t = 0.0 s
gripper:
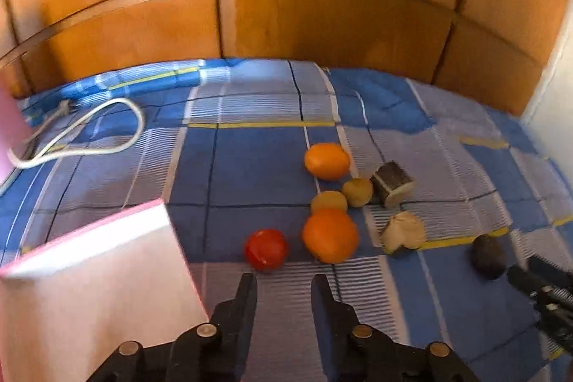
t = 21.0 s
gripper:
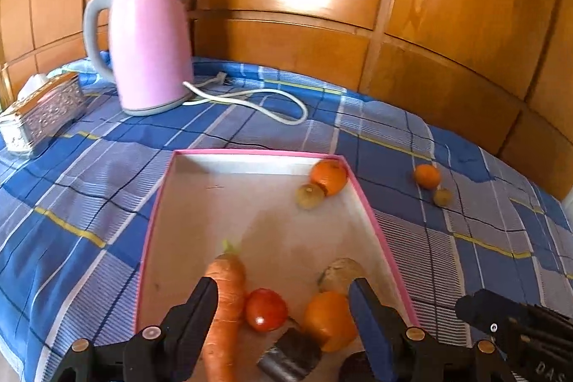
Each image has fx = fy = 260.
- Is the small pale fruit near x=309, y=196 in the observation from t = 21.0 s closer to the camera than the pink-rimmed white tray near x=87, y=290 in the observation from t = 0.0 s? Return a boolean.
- False
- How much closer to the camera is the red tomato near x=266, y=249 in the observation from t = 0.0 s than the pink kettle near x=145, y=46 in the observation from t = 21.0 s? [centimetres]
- 12.5 cm
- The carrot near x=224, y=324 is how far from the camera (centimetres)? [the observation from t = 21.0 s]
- ~14.6 cm
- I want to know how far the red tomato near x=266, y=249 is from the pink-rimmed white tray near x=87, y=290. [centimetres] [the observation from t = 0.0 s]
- ~14.2 cm
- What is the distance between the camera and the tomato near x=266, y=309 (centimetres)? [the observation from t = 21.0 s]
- ~15.9 cm
